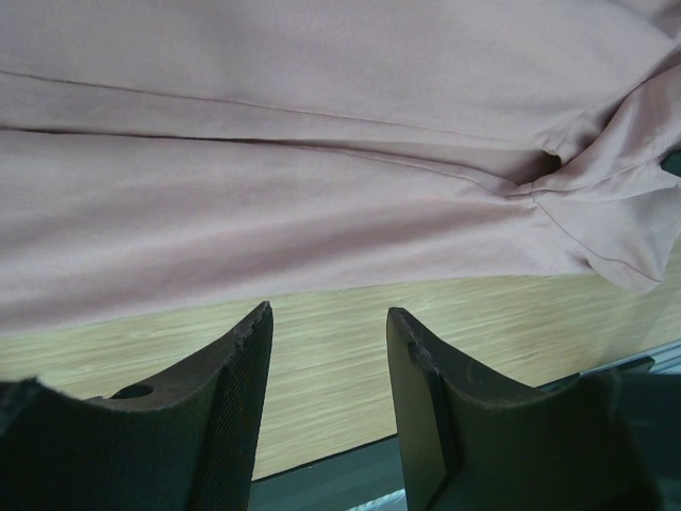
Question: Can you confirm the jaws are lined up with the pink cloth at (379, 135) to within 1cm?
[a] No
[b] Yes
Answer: [a]

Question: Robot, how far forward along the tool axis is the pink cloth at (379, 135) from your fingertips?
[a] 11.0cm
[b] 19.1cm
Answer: [a]

